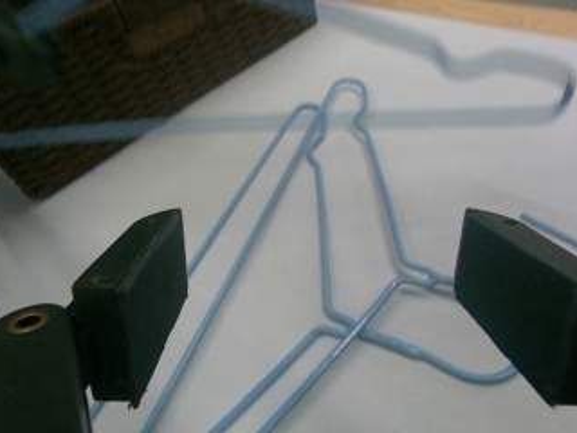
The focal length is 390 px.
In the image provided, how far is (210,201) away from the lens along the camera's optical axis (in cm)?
30.7

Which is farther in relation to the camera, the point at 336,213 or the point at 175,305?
the point at 336,213

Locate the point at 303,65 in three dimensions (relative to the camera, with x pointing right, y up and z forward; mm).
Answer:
(16, 160, 415)

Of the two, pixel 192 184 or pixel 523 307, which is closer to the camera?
pixel 523 307

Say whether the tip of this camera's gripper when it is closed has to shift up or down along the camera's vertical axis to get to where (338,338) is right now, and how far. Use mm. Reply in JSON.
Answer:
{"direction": "down", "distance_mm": 60}

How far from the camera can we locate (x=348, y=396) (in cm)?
19.4

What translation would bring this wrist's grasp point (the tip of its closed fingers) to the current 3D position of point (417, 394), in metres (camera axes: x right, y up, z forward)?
(0.055, -0.079, 0.076)

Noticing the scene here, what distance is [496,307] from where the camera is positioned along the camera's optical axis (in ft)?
0.287

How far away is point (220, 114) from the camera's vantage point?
38.5 centimetres

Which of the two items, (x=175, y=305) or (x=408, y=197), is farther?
(x=408, y=197)

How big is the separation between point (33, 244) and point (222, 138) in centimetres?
18.0

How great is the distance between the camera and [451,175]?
0.902ft

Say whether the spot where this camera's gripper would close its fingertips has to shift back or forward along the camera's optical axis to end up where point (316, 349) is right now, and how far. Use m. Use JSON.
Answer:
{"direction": "forward", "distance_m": 0.101}

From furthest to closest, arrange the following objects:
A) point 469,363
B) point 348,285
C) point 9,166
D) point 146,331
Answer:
point 9,166
point 348,285
point 469,363
point 146,331

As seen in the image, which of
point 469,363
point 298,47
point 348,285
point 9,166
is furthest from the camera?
point 298,47

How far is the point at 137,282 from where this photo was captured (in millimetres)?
71

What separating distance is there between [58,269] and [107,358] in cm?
26.4

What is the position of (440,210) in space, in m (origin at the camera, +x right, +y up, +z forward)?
(0.100, 0.004, 0.258)

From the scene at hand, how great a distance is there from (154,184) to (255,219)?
0.107 meters

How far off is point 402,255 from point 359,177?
7.8 cm

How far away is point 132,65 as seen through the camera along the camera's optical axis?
1.154ft

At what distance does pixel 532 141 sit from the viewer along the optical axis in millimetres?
280

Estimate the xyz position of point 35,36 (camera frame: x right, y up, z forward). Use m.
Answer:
(-0.115, 0.082, 0.175)

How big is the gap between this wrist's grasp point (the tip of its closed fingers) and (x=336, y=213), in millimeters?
163

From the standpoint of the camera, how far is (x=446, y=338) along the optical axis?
0.668ft

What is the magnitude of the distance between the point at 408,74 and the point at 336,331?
26.1 centimetres

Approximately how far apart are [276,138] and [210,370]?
202 mm
